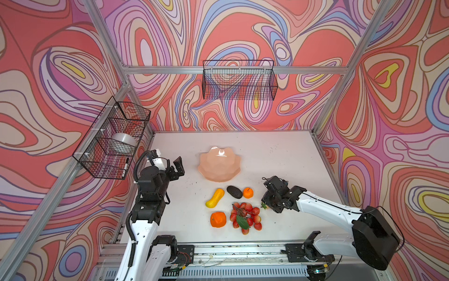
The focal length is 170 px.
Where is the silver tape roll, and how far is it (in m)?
(125, 137), 0.761 m
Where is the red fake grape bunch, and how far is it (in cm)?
(244, 215), 82.2 cm
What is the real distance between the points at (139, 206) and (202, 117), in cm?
78.7
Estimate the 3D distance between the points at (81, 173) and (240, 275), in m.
0.755
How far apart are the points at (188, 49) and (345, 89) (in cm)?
89.6
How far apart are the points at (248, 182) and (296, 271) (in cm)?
44.7
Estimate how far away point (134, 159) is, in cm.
76.9
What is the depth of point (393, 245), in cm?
43.9
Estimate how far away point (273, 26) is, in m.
0.805
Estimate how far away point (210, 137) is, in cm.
125.6
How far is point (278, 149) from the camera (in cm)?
114.4
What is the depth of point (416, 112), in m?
0.602
